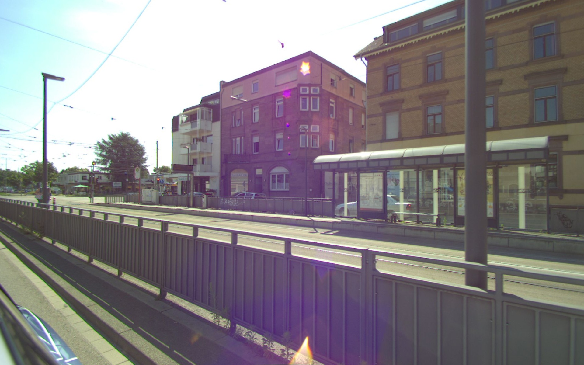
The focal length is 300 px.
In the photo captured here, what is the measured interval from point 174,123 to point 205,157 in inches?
384

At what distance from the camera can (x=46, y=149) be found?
8.97 m

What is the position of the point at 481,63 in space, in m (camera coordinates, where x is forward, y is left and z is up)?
(1.70, -1.08, 0.64)

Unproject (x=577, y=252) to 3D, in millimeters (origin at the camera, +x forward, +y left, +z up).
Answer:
(7807, -7456, -1761)

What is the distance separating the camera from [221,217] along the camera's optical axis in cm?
1778

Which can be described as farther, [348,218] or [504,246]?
[348,218]

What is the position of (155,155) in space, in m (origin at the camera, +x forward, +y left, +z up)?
(42.54, 18.48, 3.54)

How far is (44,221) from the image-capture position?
27.0 feet

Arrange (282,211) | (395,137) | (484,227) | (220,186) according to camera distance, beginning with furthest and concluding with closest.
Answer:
(220,186), (395,137), (282,211), (484,227)

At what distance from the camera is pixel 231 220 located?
16836 mm

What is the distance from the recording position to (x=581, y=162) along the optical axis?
1644 centimetres

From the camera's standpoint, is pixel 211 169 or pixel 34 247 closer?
pixel 34 247

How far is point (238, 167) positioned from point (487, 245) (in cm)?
2800

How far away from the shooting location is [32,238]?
8301mm

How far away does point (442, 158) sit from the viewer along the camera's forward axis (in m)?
10.4

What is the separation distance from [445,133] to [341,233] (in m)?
13.8

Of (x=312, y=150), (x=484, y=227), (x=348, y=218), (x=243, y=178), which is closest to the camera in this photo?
(x=484, y=227)

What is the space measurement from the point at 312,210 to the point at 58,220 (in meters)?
11.2

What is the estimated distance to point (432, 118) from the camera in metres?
22.1

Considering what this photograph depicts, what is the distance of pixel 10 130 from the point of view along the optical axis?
55.1ft

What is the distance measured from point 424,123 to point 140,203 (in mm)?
26129

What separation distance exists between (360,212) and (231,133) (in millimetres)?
25545

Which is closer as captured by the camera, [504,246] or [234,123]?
[504,246]
